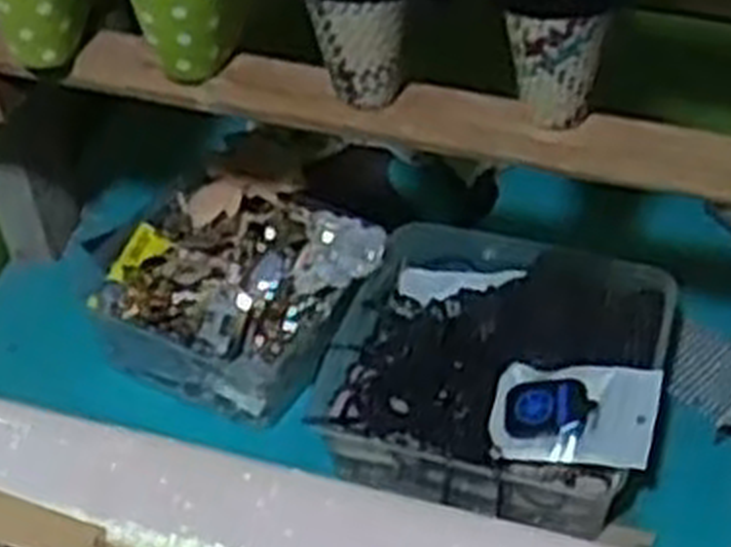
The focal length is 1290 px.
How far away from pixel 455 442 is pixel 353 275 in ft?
0.442

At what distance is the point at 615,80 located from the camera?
93.8 centimetres

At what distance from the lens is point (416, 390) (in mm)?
783

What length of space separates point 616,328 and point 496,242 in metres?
0.113

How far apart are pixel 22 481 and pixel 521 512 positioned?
0.285 m

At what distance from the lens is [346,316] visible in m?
0.830

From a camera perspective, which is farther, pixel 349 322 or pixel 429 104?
pixel 349 322

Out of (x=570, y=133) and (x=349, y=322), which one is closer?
(x=570, y=133)

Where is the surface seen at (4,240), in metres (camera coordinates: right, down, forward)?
(-0.262, -0.023, 0.956)

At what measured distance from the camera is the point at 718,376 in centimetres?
83.5

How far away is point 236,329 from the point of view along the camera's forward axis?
819 millimetres

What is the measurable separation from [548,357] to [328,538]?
220mm

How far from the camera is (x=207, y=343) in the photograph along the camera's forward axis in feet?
2.706

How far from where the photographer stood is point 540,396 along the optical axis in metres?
0.756

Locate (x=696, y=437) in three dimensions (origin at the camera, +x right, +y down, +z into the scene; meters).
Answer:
(0.209, 0.104, 0.806)

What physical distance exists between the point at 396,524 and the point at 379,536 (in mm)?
10

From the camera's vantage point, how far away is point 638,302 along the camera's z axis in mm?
803

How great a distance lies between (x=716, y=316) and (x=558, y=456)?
22.5 centimetres

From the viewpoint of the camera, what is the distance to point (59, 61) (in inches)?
27.87

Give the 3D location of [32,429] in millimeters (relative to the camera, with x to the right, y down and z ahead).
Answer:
(-170, 81, 668)
